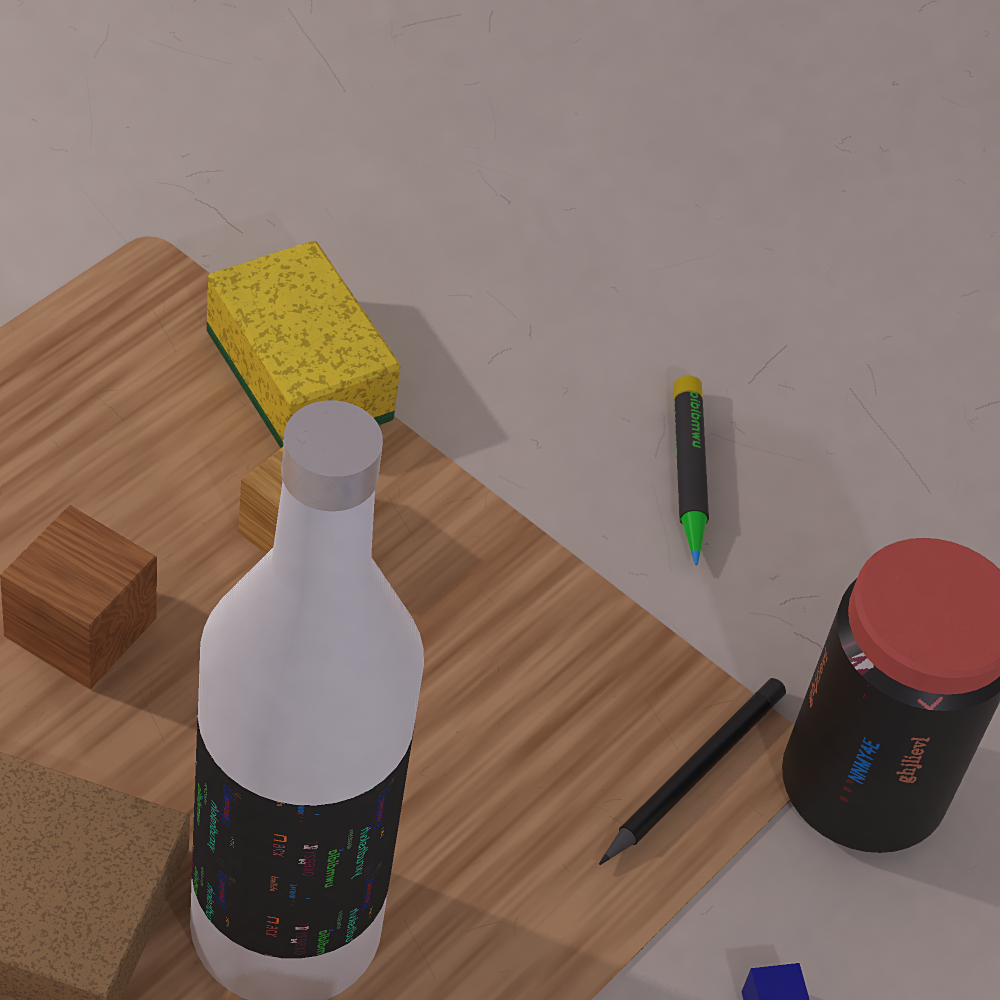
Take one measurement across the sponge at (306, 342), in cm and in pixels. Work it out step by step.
Actual size ≈ 6.6 cm
Edge pixels: (240, 384), (361, 308)
Apparent size = √((361 − 240)² + (384 − 308)²) = 143 px
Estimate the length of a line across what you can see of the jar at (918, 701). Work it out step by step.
Actual size ≈ 7.1 cm
Edge pixels: (817, 663), (987, 727)
Apparent size = √((987 − 817)² + (727 − 663)²) = 182 px
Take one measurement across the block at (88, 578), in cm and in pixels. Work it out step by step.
Actual size ≈ 6.2 cm
Edge pixels: (40, 657), (117, 533)
Apparent size = √((117 − 40)² + (657 − 533)²) = 146 px
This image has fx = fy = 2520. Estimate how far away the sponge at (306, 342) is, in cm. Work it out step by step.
Distance = focal length × actual size / apparent size = 2520 × 6.6 / 143 = 116.3 cm
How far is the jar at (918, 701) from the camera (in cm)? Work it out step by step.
Distance = focal length × actual size / apparent size = 2520 × 7.1 / 182 = 98.3 cm
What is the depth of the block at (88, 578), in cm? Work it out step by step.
Distance = focal length × actual size / apparent size = 2520 × 6.2 / 146 = 107.0 cm
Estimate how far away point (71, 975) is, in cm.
94.3
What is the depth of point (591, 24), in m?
1.355
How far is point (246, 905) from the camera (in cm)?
92.1
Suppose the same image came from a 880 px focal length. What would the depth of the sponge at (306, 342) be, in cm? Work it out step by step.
Distance = focal length × actual size / apparent size = 880 × 6.6 / 143 = 40.6 cm
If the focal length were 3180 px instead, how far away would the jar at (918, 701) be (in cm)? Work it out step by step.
Distance = focal length × actual size / apparent size = 3180 × 7.1 / 182 = 124.1 cm
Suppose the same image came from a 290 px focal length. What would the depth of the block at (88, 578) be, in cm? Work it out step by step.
Distance = focal length × actual size / apparent size = 290 × 6.2 / 146 = 12.3 cm
